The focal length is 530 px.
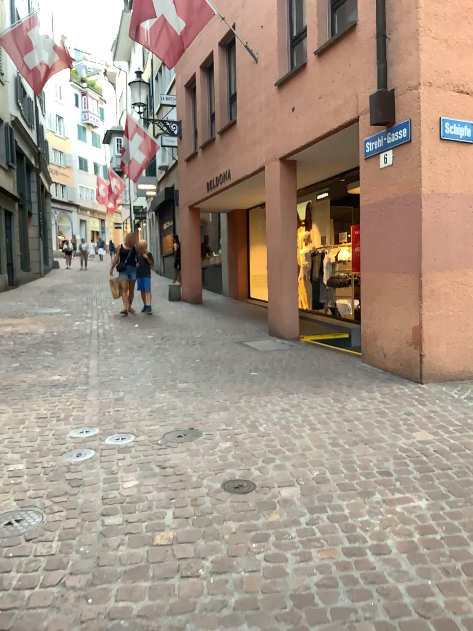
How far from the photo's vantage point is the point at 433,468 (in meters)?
3.08

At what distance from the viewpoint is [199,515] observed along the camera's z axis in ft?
8.60

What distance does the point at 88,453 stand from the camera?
344cm

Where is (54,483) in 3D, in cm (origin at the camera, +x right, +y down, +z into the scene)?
(-103, 99, 301)

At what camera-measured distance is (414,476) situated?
2994 mm

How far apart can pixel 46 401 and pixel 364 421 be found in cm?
264

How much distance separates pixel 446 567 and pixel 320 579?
0.52 meters

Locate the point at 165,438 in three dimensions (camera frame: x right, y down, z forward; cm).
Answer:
(-49, 91, 371)

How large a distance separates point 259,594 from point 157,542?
0.58 meters

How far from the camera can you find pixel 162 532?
2.47m

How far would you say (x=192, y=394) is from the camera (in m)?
4.82

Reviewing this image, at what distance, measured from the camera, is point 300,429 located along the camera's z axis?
3.85 metres

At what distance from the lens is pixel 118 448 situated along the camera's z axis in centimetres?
353

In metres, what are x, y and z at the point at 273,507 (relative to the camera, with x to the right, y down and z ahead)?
(0.19, 1.00, 2.67)

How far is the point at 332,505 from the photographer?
2.67 metres

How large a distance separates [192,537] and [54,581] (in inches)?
23.9
